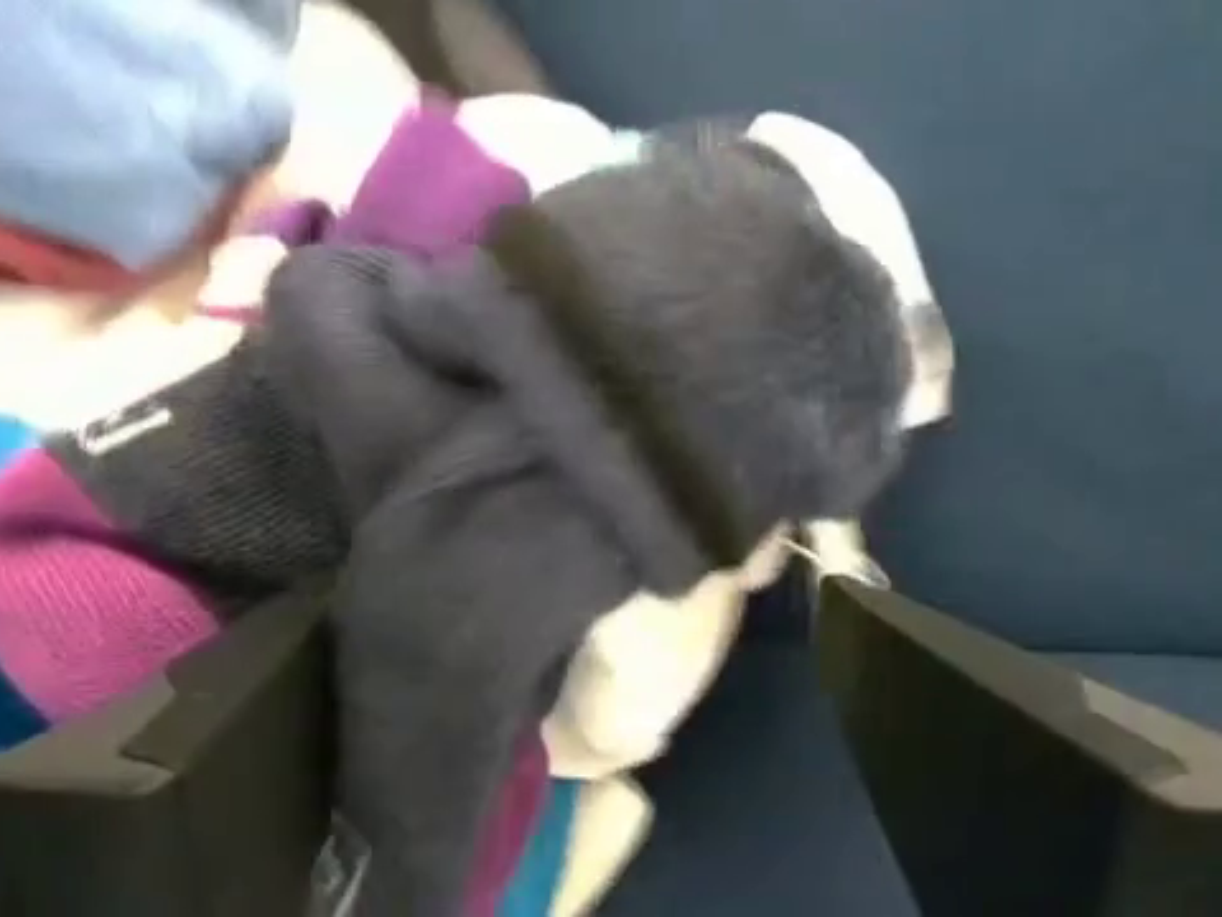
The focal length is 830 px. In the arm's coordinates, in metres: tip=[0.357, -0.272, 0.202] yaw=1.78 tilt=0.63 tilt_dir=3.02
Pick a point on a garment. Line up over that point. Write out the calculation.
Garment: at (556, 408)
Going straight down, the gripper lands at: (599, 605)
Gap right in the image: about -0.016 m
Gap up in the image: about 0.016 m
Image right, in the arm's axes = (cos(yaw), sin(yaw)) = (cos(1.78), sin(1.78)) = (-0.208, 0.978)
Image up, in the arm's axes = (-sin(yaw), cos(yaw)) = (-0.978, -0.208)
Move = gap right * image right + gap up * image up = -0.016 * (-0.208, 0.978) + 0.016 * (-0.978, -0.208) = (-0.012, -0.019) m
Goal = tip + move = (0.357, -0.272) + (-0.012, -0.019) = (0.345, -0.291) m
Distance to move = sqrt((-0.012)^2 + (-0.019)^2) = 0.022 m
Lined up to begin with (within 0.02 m)? 0.022 >= 0.02, so no
